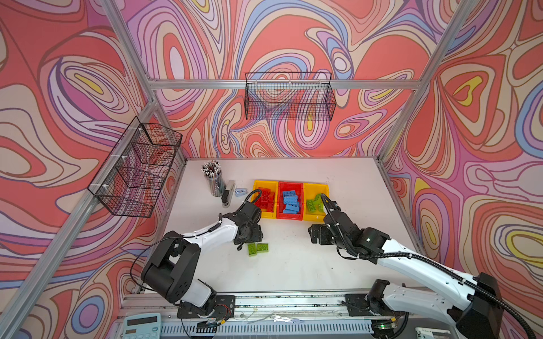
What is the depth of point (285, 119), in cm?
110.4
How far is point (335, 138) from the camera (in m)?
1.197
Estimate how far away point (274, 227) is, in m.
0.951
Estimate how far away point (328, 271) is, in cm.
83.2
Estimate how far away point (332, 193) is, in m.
1.093
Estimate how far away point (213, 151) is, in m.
1.249
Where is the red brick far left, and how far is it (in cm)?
(269, 197), 99.6 cm
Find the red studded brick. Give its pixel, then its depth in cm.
(271, 206), 98.8 cm
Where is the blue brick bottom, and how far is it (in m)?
(291, 208), 0.975 m
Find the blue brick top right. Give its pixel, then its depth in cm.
(288, 196), 103.8 cm
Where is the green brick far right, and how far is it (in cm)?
(311, 204), 101.3 cm
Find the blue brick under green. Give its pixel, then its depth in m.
(293, 201), 0.998 m
